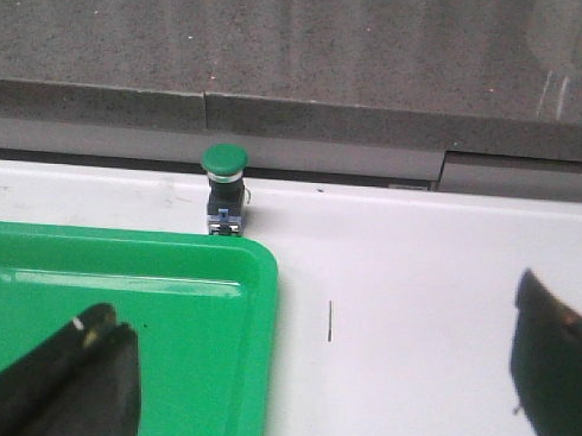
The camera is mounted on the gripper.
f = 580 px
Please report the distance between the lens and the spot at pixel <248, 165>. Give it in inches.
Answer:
23.0 in.
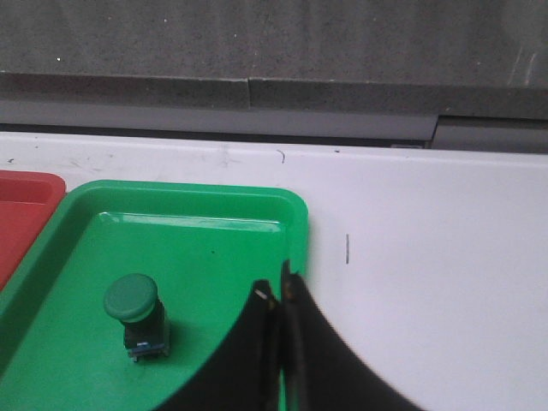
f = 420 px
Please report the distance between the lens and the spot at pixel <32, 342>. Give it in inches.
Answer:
14.2 in.
